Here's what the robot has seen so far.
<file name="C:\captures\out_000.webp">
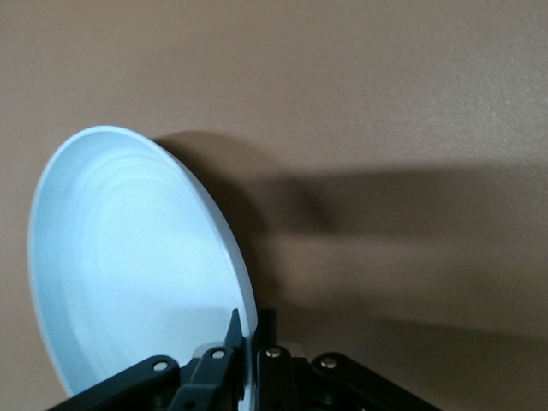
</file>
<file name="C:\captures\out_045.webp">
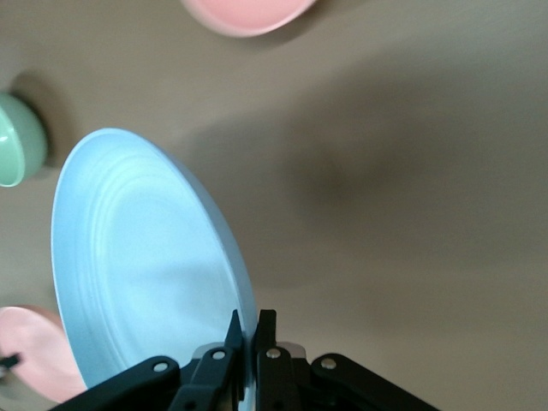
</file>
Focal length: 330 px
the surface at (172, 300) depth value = 22 cm.
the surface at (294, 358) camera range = 12 cm.
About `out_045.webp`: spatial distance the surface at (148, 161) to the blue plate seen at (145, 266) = 7 cm.
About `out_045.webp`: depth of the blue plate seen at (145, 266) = 22 cm.
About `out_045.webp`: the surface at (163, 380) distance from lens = 10 cm.
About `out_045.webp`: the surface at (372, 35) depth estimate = 26 cm.
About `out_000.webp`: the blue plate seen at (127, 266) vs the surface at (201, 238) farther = The blue plate seen at (127, 266).
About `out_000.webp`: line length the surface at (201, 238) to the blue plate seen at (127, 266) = 7 cm.
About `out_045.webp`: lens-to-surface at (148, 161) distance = 19 cm.
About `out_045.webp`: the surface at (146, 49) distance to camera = 35 cm.
